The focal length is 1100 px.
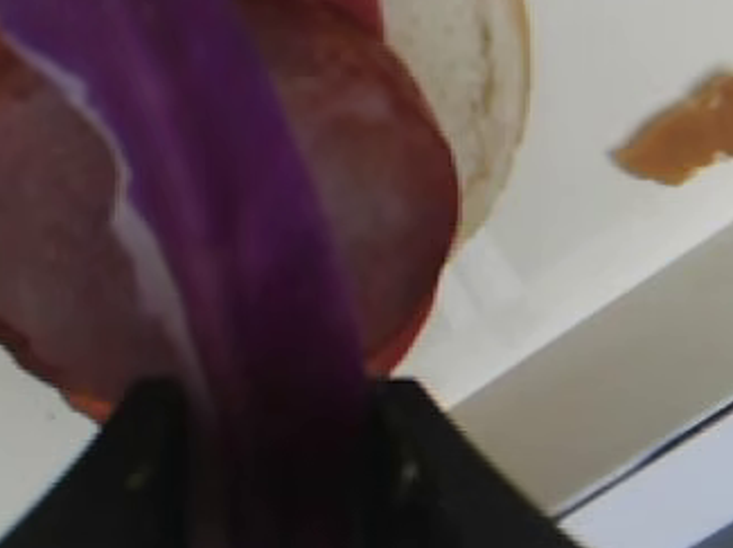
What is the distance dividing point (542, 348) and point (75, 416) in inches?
3.21

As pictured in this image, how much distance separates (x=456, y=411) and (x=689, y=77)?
7.0 cm

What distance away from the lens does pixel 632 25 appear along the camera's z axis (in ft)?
0.55

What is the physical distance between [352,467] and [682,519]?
136mm

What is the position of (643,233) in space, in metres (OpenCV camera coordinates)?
(0.046, -0.007, 0.191)

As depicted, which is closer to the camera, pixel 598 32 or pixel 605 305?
pixel 598 32

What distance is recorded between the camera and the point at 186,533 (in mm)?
113

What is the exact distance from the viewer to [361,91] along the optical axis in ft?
0.41

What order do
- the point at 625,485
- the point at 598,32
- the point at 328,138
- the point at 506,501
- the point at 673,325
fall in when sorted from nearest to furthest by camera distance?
the point at 506,501
the point at 328,138
the point at 598,32
the point at 673,325
the point at 625,485

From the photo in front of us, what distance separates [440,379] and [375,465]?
9.1 centimetres

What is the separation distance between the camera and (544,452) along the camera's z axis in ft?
0.63

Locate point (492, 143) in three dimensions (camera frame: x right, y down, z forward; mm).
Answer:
(18, -19, 158)

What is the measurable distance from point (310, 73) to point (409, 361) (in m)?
0.08

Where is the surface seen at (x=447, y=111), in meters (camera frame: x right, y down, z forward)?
(0.011, -0.022, 0.152)

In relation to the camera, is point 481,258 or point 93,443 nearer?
point 93,443

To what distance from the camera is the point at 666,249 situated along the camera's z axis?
194 mm

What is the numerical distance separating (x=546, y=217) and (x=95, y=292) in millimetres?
81

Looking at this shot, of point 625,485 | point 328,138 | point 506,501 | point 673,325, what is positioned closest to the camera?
point 506,501

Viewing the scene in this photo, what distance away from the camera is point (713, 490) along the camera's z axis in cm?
22.9

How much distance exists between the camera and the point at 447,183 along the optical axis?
13.4 cm

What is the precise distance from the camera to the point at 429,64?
0.15 m

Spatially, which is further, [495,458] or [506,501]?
[495,458]

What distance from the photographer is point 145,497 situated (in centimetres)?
9.1
